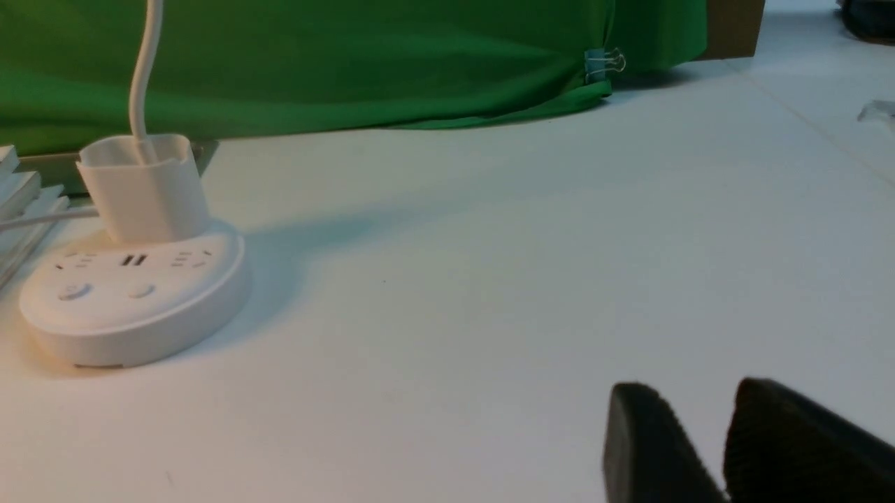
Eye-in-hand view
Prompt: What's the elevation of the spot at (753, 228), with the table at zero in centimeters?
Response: 0.0 cm.

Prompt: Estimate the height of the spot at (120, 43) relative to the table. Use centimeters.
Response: 9.8 cm.

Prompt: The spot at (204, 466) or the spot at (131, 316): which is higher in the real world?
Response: The spot at (131, 316).

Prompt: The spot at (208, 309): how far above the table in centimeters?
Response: 1.8 cm.

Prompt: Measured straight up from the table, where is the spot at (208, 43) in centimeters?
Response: 9.3 cm.

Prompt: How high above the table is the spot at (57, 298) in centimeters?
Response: 3.1 cm.

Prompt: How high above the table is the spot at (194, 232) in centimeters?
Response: 3.5 cm.

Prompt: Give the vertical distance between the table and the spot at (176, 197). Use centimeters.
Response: 6.2 cm.

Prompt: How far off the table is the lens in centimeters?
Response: 24.5 cm.

